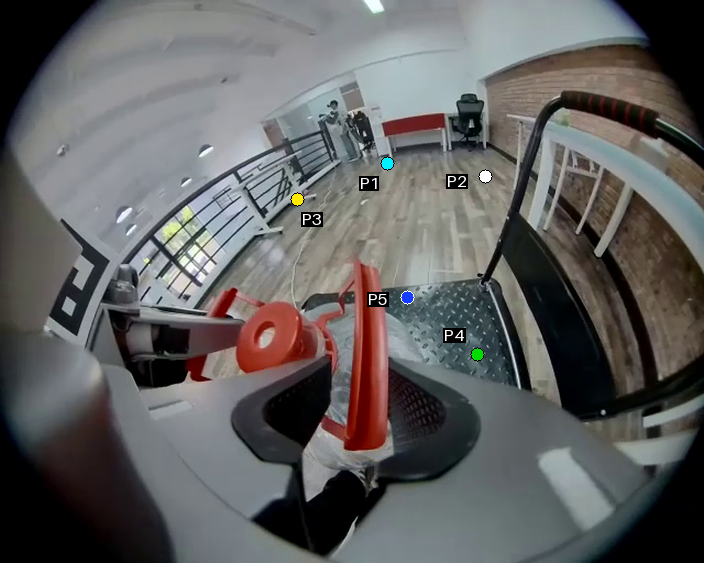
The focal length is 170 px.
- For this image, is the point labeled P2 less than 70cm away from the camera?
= Nope
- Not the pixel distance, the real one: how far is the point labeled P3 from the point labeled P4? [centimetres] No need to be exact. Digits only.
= 194
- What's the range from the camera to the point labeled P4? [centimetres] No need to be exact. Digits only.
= 29
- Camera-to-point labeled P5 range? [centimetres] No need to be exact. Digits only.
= 43
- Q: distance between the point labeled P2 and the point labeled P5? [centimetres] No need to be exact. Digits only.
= 134
